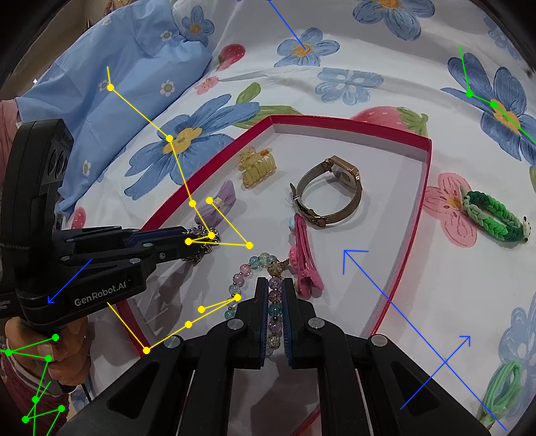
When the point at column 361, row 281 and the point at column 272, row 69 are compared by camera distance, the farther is the point at column 272, row 69.
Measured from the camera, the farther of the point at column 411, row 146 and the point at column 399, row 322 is the point at column 411, row 146.
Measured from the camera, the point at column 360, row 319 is 4.3 inches away.
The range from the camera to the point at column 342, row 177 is 6.8 inches.
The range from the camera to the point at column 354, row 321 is 4.3 inches.
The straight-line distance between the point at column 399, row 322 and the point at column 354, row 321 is 1.2 inches.
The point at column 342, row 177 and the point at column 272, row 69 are 13.1 inches apart.
